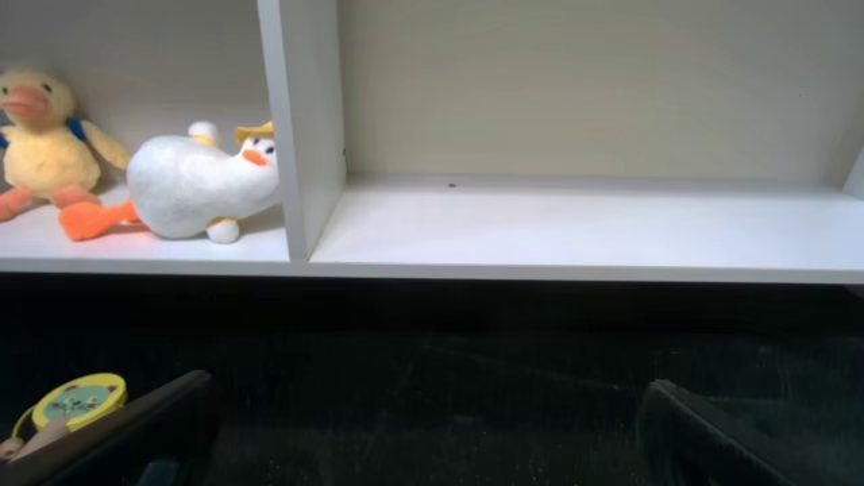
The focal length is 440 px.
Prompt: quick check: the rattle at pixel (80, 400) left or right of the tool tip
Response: Left.

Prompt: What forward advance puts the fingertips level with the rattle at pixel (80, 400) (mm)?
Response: 97 mm.

